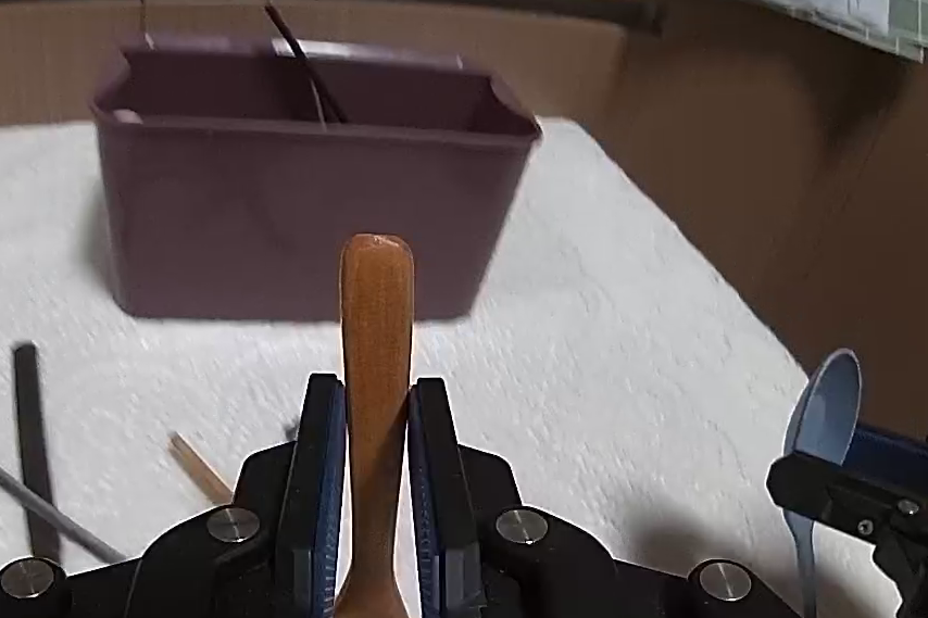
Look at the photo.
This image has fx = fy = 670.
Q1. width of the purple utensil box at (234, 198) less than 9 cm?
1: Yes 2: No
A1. 2: No

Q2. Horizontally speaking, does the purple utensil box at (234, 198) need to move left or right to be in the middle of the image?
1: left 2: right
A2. 2: right

